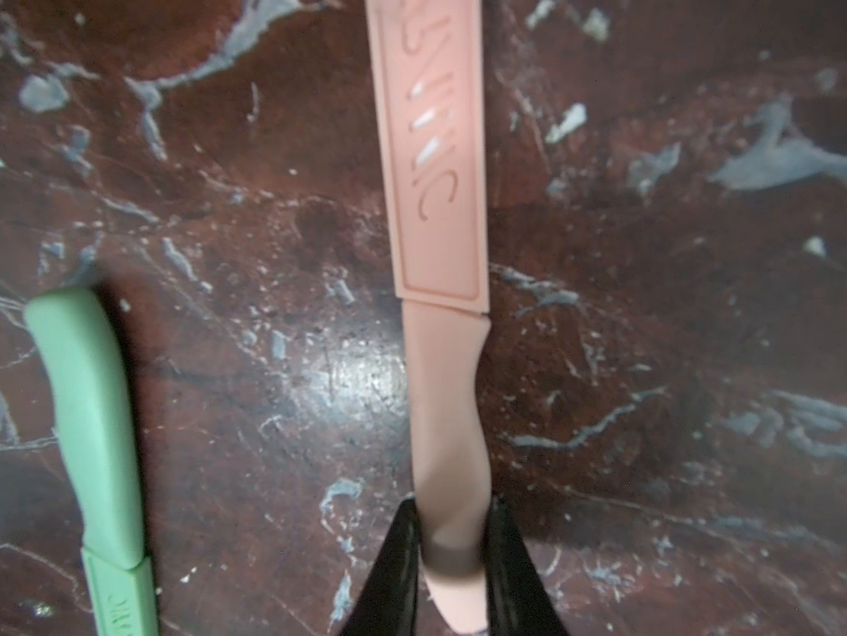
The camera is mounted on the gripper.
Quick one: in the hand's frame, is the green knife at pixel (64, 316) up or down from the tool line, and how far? up by 4.8 centimetres
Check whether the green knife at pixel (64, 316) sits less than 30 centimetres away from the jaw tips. yep
